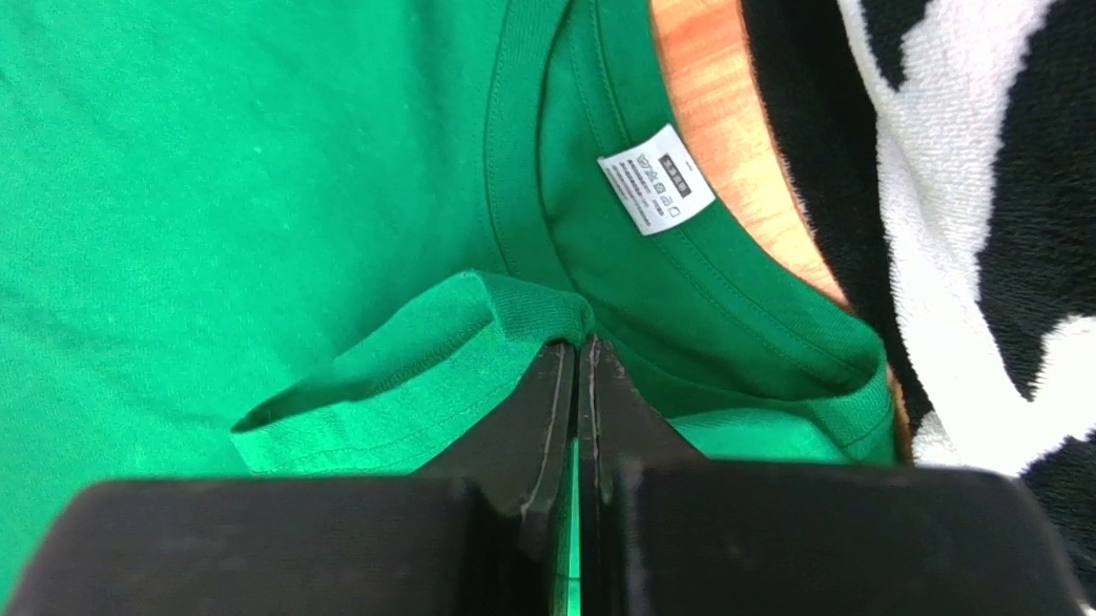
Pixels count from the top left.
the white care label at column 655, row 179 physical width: 0.03 m
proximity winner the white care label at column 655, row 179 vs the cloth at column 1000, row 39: the cloth
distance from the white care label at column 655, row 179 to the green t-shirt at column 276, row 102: 0.14 m
